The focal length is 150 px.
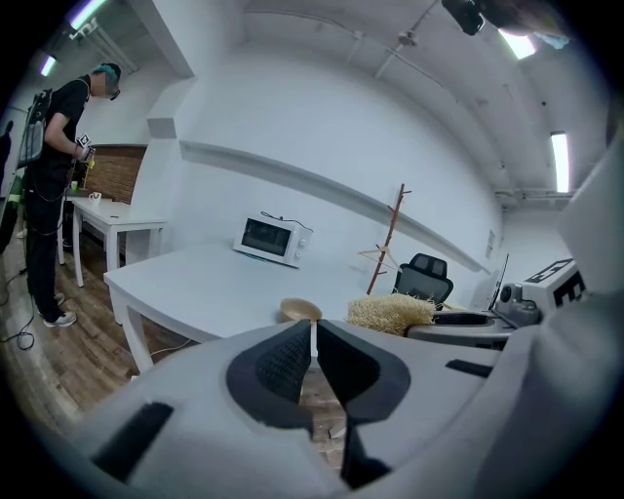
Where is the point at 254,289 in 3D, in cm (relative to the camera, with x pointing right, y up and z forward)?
(-19.6, -14.3, 47.9)

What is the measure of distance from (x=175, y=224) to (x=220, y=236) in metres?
0.510

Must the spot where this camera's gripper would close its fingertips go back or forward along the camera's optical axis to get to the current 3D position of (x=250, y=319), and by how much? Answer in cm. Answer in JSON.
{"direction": "forward", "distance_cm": 21.7}

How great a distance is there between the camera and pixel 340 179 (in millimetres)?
1182

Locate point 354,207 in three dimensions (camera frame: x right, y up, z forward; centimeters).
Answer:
(41.5, 40.7, 138.0)

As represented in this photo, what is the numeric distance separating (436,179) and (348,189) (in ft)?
3.894

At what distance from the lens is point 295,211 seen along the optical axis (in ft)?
4.261

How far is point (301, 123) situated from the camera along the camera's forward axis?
1055mm

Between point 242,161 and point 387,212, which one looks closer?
point 242,161

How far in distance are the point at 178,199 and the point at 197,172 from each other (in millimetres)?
318

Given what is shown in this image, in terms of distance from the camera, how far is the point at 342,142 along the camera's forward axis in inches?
44.73

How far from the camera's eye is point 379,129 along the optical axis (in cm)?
116.4

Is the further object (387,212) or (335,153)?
(387,212)

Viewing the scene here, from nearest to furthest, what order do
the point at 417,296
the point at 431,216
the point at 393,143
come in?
the point at 417,296 → the point at 393,143 → the point at 431,216

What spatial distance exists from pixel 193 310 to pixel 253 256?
1.886 feet

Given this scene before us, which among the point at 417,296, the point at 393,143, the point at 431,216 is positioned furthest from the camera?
the point at 431,216

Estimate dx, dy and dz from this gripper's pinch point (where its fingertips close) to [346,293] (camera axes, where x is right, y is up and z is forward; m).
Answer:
(0.172, -0.183, 0.626)

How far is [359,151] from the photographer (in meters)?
1.171

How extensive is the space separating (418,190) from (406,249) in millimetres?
674

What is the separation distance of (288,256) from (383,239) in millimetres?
1108

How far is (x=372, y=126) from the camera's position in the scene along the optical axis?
3.773 ft

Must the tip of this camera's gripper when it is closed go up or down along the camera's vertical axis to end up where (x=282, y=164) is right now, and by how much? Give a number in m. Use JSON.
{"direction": "up", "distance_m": 0.765}

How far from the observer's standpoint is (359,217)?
1.403m

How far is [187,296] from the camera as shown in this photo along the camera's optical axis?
11.82 inches

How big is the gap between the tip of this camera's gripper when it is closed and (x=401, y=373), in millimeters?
74

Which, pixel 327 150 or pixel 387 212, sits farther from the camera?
pixel 387 212

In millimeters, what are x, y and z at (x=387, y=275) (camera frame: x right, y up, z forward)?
(845, -300, 1527)
